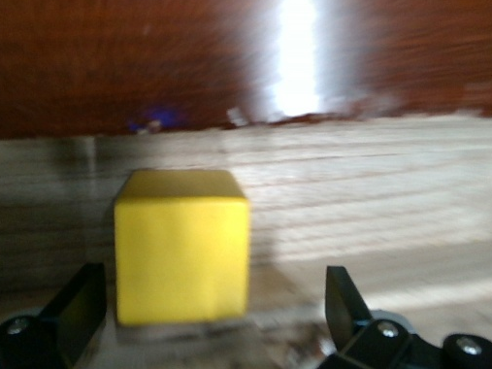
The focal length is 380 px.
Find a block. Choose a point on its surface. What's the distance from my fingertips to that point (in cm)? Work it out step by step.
Where the fingertips would meet: at (219, 275), depth ≈ 16.4 cm
Block: at (181, 245), depth ≈ 12.4 cm
Forward = object depth − fingertip depth = 12.4 − 16.4 = -4.0 cm
Right of the fingertips ≈ -1.0 cm
Down from the fingertips ≈ -2.4 cm
Total distance = √(forward² + right² + down²) = √((-4.0)² + (-1.0)² + (-2.4)²) = 4.8 cm
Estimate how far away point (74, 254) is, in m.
0.182
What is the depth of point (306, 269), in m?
0.193
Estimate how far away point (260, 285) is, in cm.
17.9
